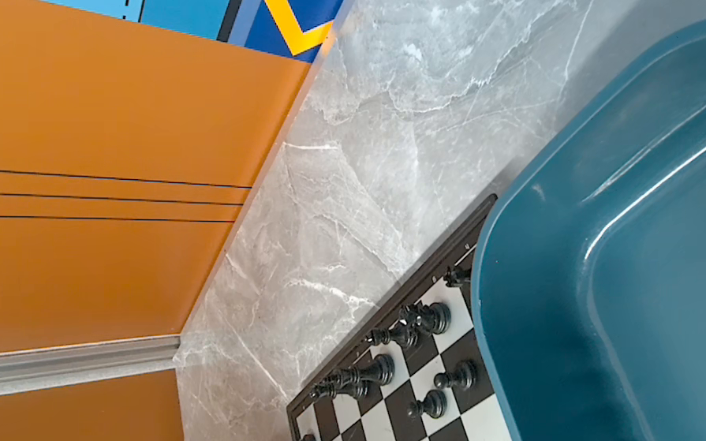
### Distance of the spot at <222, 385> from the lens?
0.732 meters

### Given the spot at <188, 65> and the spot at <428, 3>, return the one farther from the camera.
the spot at <188, 65>

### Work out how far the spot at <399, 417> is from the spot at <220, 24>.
0.362 meters

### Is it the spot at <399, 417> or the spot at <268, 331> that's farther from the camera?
the spot at <268, 331>

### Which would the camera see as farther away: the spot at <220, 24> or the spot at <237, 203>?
the spot at <237, 203>

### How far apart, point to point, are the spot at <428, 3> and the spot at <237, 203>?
0.431 meters

